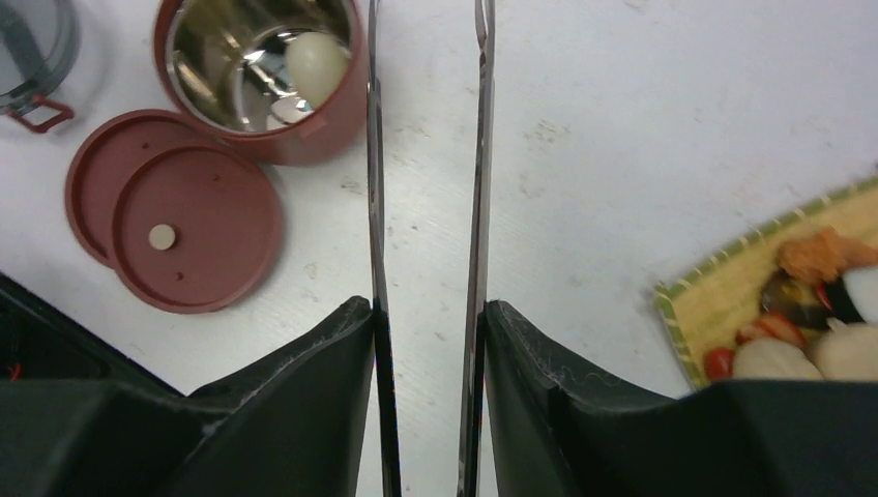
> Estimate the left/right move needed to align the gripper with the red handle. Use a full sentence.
Relative to the jaws, the side-to-side position of the red handle is 0.323 meters left.
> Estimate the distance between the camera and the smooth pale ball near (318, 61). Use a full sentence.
The distance between the lens and the smooth pale ball near (318, 61) is 0.353 meters.
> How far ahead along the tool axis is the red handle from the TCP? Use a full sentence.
Along the gripper's pointing direction, the red handle lies ahead of the fingertips by 0.249 meters.
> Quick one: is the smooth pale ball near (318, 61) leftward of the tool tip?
yes
